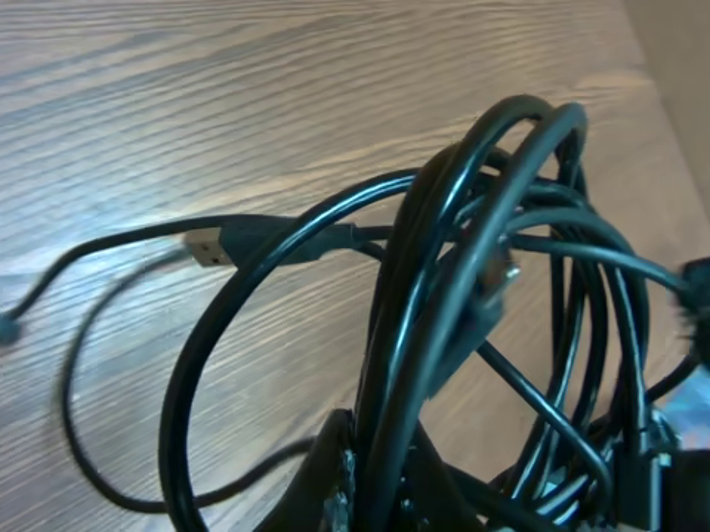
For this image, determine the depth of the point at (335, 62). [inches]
16.4 inches from the camera.
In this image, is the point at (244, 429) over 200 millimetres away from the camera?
Yep
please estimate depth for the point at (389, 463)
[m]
0.076 metres.
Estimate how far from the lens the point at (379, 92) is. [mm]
Looks like 436 millimetres.
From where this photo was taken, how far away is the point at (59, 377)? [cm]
Roughly 27.3 centimetres from the viewpoint.
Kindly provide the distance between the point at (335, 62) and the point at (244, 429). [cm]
I'd say 30.4 centimetres.
